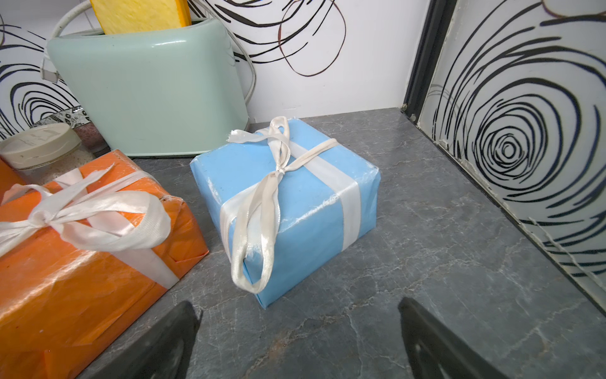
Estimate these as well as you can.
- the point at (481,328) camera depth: 16 cm
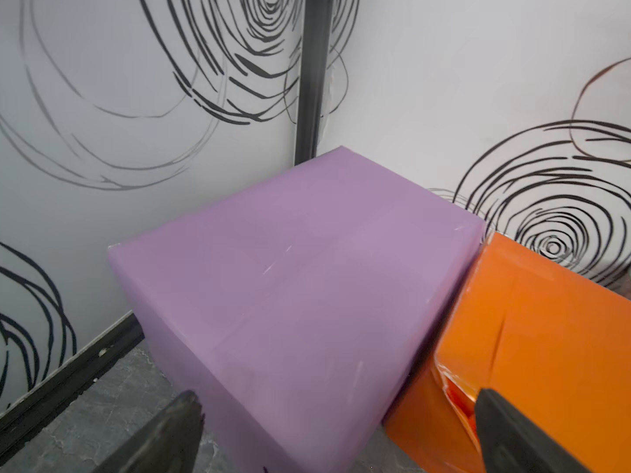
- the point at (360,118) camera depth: 50 cm
